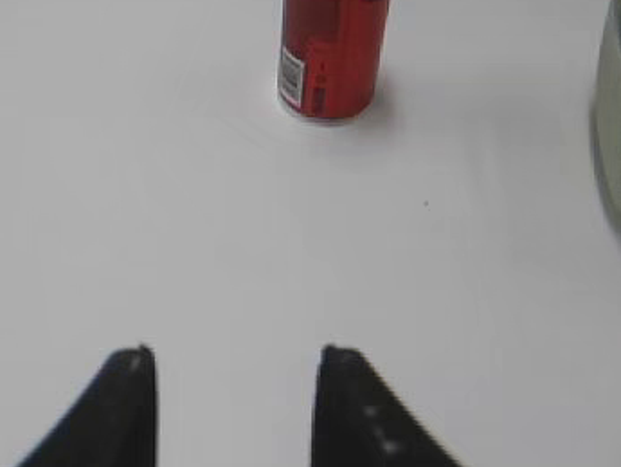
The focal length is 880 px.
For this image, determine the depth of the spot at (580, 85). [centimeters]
The spot at (580, 85) sits 53.8 cm from the camera.
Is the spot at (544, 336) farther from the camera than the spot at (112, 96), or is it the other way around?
When the spot at (544, 336) and the spot at (112, 96) are compared by camera distance, the farther is the spot at (112, 96).
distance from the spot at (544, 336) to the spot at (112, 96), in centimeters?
The segment joining the spot at (544, 336) and the spot at (112, 96) has a length of 27.4 cm.
